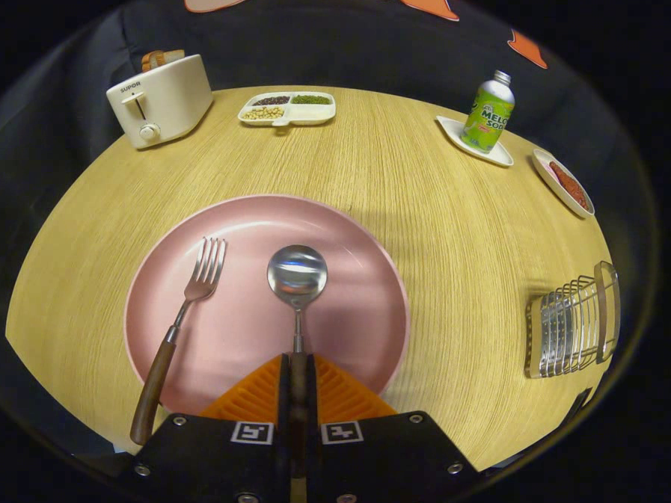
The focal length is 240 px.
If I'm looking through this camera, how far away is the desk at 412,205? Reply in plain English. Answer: The camera is 0.251 m from the desk at 412,205.
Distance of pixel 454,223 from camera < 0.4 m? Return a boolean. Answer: true
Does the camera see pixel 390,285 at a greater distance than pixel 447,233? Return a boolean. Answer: false
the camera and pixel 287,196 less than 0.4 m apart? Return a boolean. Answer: true
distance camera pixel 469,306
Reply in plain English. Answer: It's roughly 0.191 m from the lens.
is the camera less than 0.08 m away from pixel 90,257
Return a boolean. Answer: false
